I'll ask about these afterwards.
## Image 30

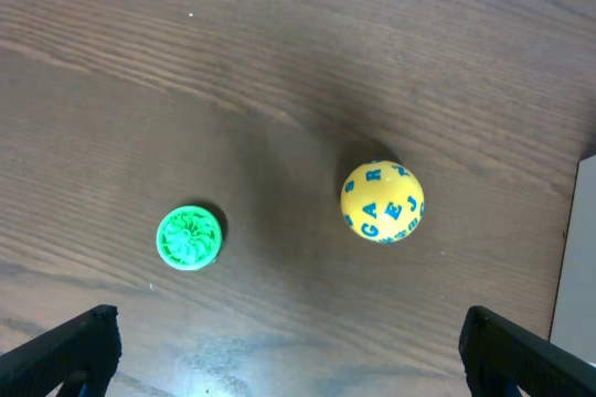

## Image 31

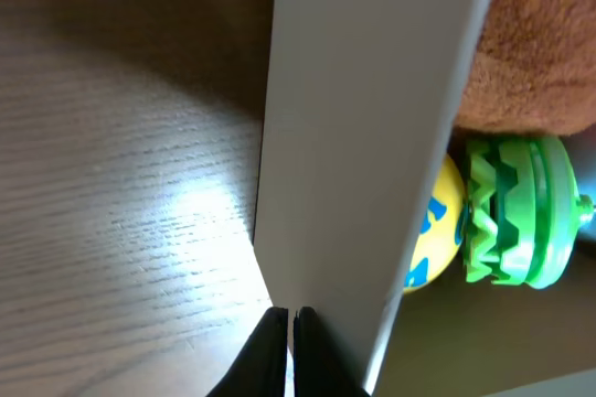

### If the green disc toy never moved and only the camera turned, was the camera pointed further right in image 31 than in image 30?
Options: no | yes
no

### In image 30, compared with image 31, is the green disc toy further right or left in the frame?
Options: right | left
left

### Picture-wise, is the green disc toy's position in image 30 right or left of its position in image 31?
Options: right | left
left

